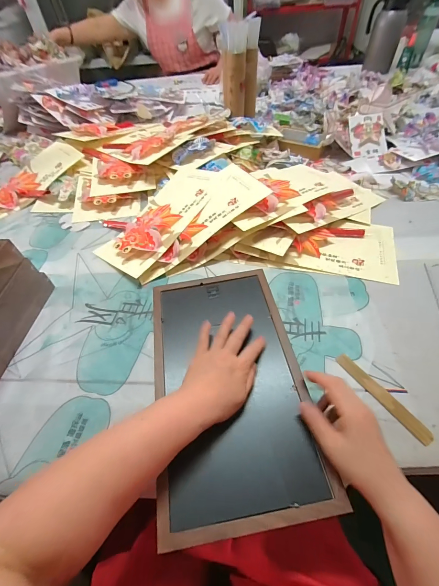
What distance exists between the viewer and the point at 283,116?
106.2 centimetres

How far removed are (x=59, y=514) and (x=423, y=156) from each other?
3.375 ft

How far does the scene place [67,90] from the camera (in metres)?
0.97

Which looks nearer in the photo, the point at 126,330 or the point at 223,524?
the point at 223,524

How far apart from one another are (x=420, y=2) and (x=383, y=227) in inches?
62.03

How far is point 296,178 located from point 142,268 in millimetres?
429

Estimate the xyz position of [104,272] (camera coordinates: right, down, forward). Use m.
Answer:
(-0.244, -0.044, 0.585)

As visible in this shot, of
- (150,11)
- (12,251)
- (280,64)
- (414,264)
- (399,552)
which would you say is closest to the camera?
(399,552)

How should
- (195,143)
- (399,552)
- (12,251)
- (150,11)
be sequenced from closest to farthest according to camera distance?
1. (399,552)
2. (12,251)
3. (195,143)
4. (150,11)

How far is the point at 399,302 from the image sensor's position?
0.50 meters

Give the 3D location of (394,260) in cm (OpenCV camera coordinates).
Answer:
(35.9, -6.7, 56.3)

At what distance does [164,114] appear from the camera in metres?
1.10

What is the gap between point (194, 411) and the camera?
1.001 feet

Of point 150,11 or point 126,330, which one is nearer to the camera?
point 126,330

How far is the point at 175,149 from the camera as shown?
76.7 cm

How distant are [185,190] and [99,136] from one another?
0.42 meters

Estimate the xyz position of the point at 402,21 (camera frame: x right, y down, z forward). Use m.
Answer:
(0.859, -1.272, 1.291)

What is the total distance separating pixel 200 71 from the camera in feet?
4.97

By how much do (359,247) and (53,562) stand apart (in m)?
0.65

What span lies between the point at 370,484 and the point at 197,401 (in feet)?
0.61

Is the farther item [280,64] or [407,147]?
[280,64]

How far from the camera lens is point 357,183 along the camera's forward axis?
747 mm

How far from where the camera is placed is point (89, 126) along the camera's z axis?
90.2 cm
